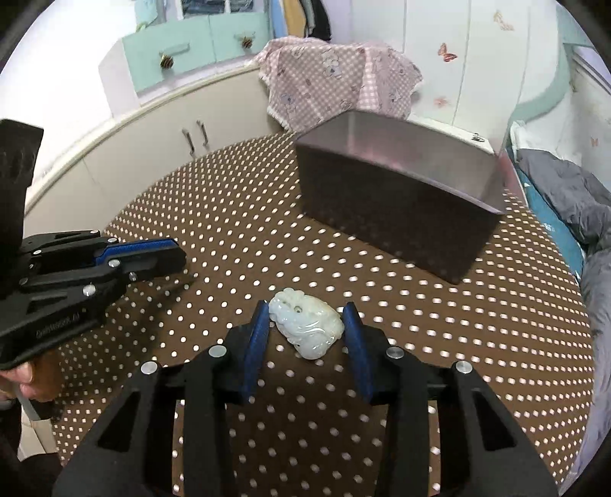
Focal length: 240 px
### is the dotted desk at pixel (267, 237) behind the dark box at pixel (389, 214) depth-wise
Yes.

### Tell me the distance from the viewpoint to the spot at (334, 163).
5.5 inches.

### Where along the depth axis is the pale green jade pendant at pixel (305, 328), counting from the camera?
4.4 inches.

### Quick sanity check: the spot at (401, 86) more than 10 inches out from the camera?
Yes.

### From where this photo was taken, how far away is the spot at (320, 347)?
4.3 inches.

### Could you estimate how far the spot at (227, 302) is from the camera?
5.8 inches.

